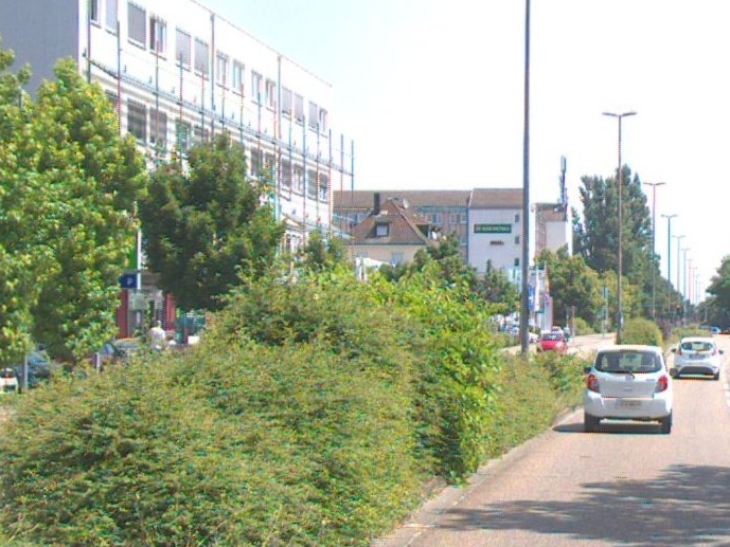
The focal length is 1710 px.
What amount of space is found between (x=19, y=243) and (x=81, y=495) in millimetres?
29196

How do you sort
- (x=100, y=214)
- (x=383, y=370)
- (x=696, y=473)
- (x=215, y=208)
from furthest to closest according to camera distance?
1. (x=215, y=208)
2. (x=100, y=214)
3. (x=696, y=473)
4. (x=383, y=370)

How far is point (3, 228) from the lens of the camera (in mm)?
38407

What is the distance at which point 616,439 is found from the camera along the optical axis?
28805mm

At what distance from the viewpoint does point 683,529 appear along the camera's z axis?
15.0 m

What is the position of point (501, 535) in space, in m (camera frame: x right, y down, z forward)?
(1.15, 2.12, 14.42)

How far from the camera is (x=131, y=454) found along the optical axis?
996cm

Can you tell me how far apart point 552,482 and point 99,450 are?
35.5 ft

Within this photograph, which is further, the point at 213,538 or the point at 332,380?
the point at 332,380

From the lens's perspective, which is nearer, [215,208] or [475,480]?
[475,480]

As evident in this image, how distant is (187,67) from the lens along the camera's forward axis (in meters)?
71.3

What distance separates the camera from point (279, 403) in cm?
1188

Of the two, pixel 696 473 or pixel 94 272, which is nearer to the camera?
pixel 696 473

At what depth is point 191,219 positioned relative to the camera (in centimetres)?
5441

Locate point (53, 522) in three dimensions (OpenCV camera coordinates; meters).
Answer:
(-1.72, 1.33, 9.82)

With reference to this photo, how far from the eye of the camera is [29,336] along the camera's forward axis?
38.9m

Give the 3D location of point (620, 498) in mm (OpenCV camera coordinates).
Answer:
(2731, 2312, 18149)

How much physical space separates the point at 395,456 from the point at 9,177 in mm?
25379

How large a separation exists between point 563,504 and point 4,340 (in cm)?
2283

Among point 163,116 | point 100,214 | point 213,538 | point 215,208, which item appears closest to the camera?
point 213,538

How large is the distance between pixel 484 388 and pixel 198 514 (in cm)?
1088

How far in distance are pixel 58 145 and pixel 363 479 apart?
103 ft

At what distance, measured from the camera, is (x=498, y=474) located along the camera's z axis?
2129 cm
